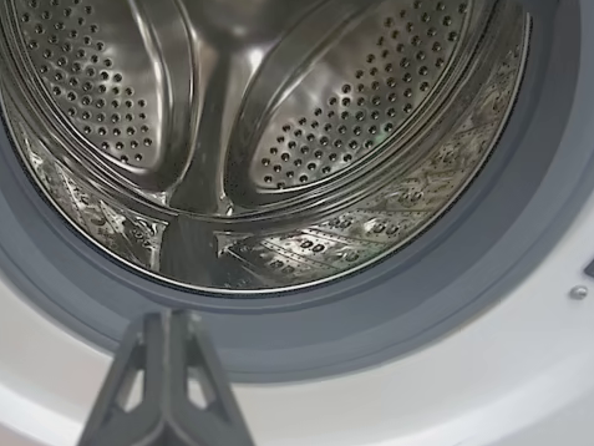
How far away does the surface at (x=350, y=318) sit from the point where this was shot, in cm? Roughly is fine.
39 centimetres.
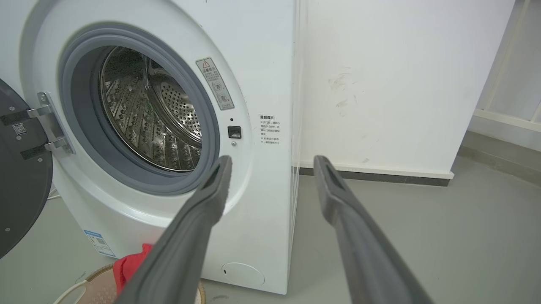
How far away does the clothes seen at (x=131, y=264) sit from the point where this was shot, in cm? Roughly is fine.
48 centimetres.
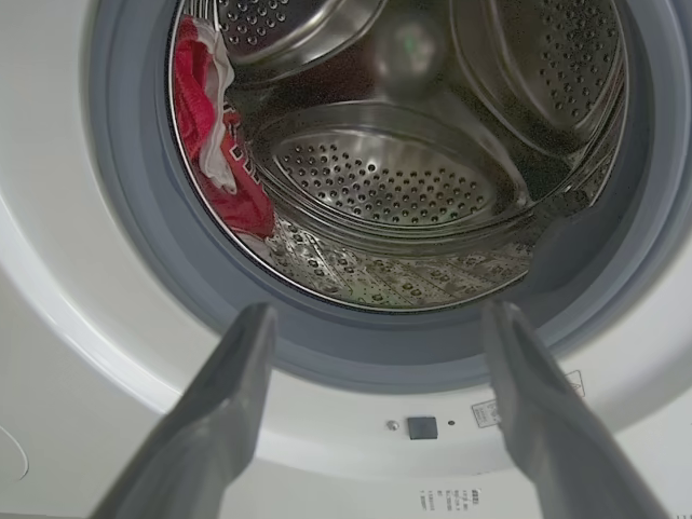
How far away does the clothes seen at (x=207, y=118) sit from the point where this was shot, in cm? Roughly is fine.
43 centimetres.
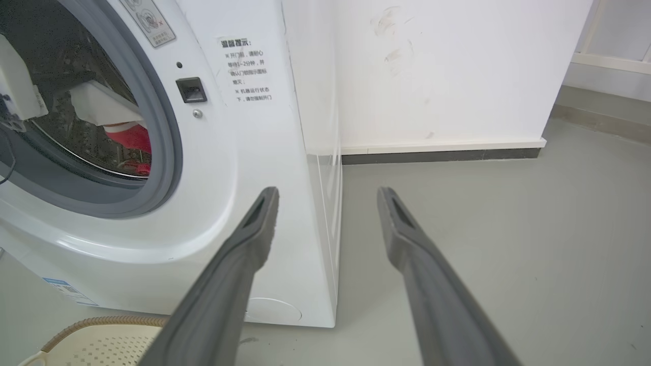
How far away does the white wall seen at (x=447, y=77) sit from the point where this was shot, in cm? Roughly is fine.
73 centimetres.
